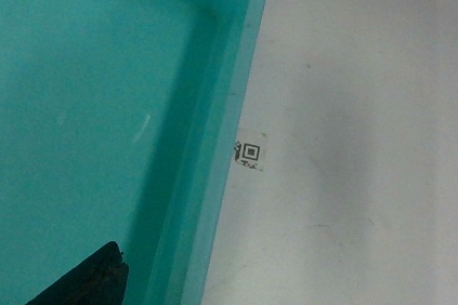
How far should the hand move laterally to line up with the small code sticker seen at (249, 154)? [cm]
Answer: left 1.8 centimetres
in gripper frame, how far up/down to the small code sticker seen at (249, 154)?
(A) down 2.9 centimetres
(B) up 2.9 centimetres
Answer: A
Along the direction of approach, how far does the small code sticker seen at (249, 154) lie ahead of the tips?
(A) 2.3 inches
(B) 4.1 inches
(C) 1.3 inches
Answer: B
